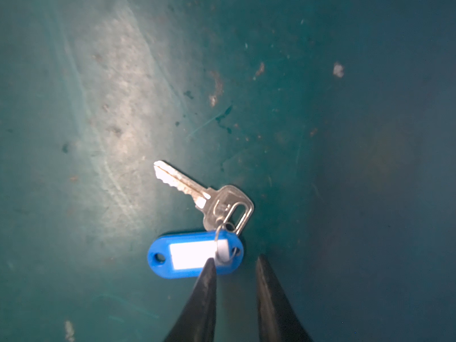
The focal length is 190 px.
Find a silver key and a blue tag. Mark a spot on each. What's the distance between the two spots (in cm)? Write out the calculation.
Silver key: pixel (219, 203), depth: about 9.8 cm
Blue tag: pixel (179, 253), depth: about 9.8 cm
Gap across the image: about 3.1 cm
Depth gap = 9.8 - 9.8 = 0.0 cm
Straight-line distance = sqrt(gap across the image^2 + depth gap^2) = sqrt(3.1^2 + 0.0^2) = 3.1 cm
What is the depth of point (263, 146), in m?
0.096
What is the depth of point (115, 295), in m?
0.101
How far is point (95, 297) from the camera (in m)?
0.101
